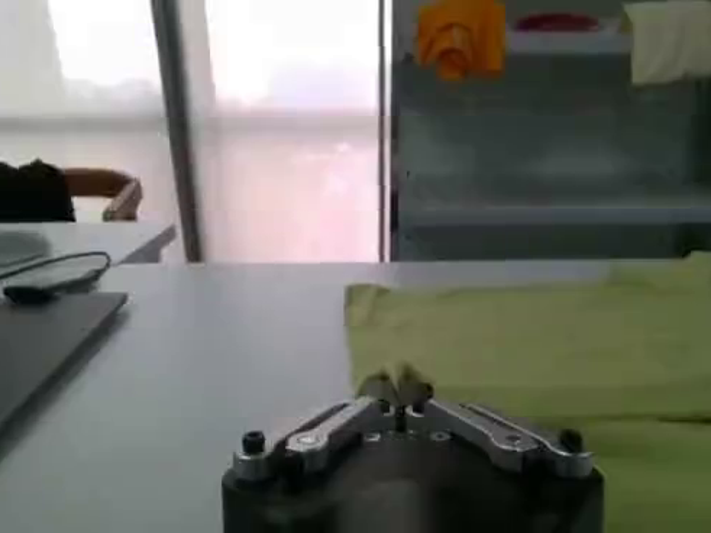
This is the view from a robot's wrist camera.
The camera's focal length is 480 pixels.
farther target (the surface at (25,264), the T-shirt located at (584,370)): surface at (25,264)
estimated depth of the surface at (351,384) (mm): 327
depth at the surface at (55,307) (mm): 423
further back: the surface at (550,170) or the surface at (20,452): surface at (550,170)
